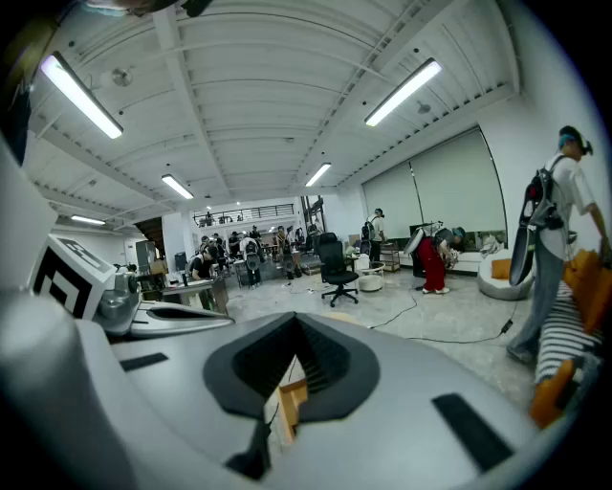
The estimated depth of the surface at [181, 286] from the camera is 5.0 feet.
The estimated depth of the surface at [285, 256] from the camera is 12.9 feet.
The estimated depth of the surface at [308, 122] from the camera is 5.9 feet.
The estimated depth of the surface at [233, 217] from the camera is 14.8 feet.
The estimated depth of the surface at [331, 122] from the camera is 5.8 feet.
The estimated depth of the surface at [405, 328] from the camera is 3.8 feet.
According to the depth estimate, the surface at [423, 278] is 7.1 feet from the camera.
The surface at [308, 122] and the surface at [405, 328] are 9.7 feet apart.
